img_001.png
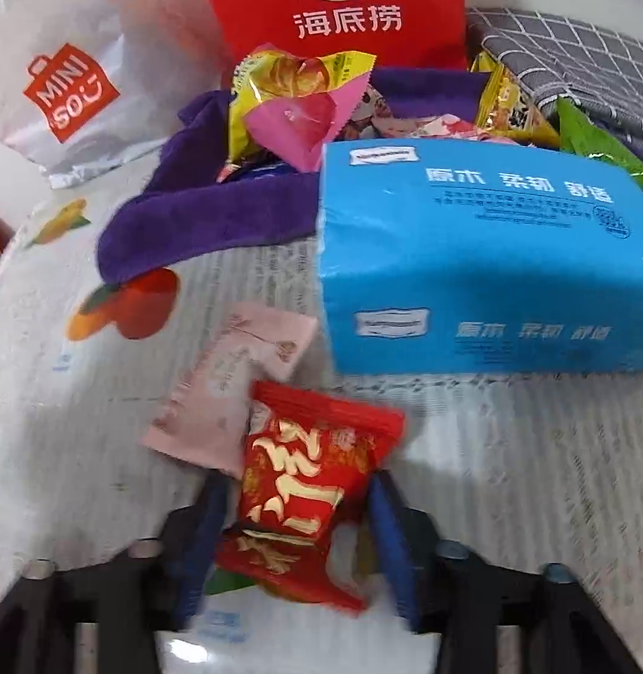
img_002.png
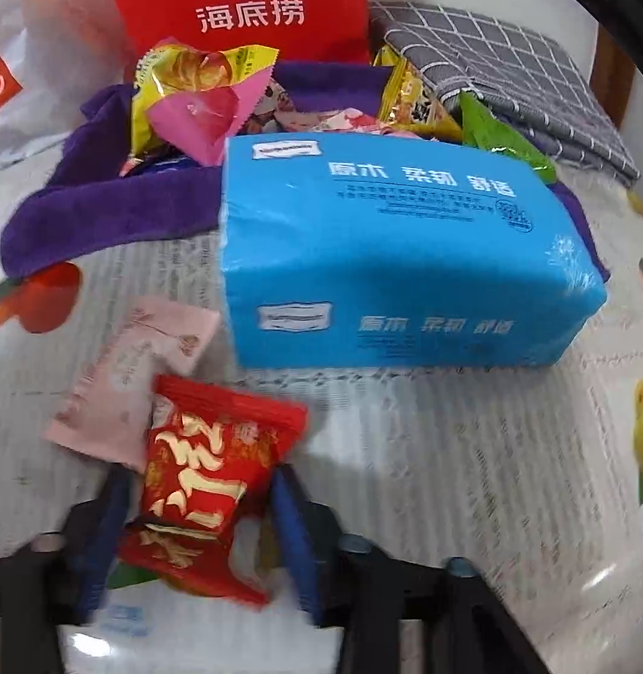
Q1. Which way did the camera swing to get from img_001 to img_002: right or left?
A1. Right

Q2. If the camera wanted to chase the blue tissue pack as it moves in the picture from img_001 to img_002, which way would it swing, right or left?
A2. Left

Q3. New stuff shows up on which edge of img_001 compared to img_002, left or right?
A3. Left

